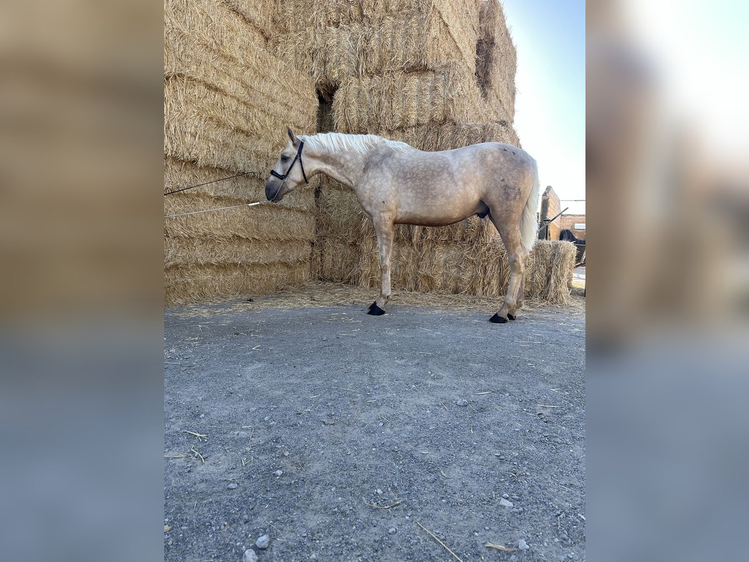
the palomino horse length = 7.9 ft
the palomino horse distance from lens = 13.7 ft
